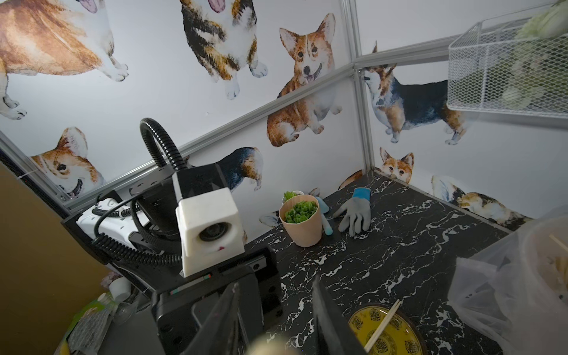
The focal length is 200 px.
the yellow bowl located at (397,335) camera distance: 41 centimetres
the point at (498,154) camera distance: 48 centimetres
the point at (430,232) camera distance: 56 centimetres
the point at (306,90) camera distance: 70 centimetres
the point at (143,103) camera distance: 56 centimetres
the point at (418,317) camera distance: 43 centimetres
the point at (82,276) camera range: 77 centimetres
